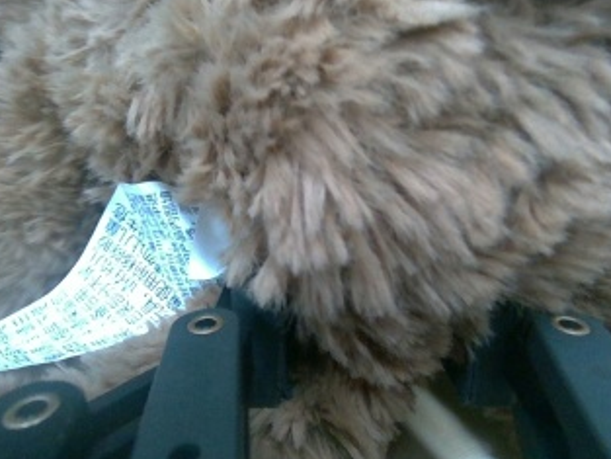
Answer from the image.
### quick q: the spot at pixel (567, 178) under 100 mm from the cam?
yep

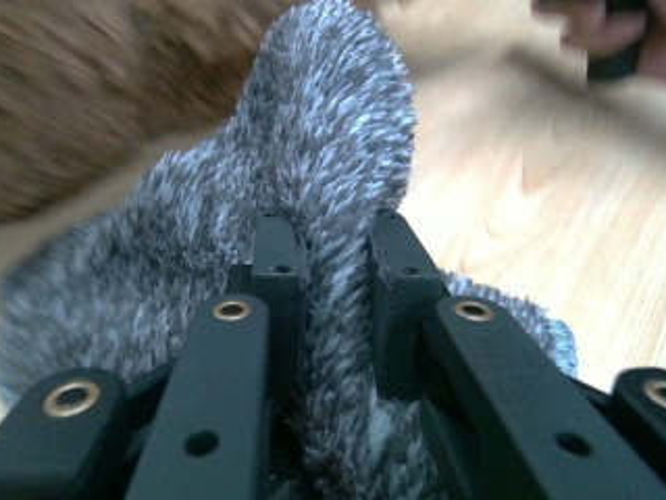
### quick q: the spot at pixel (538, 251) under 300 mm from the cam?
yep

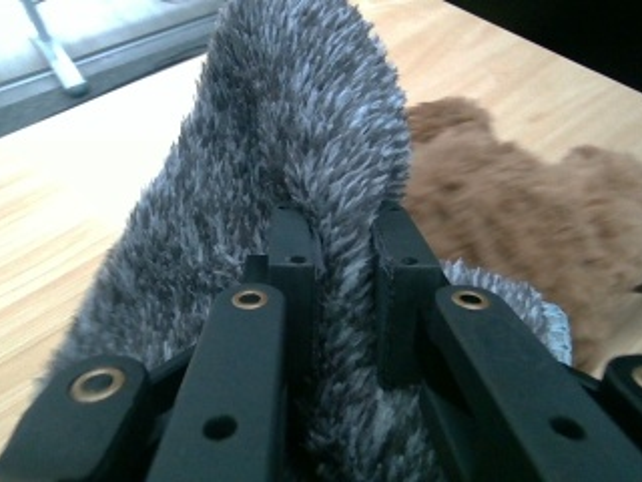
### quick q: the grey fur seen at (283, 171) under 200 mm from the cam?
yep

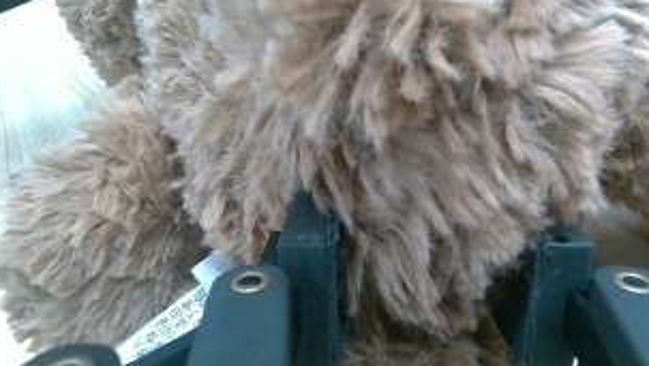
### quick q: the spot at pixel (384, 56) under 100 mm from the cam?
yep

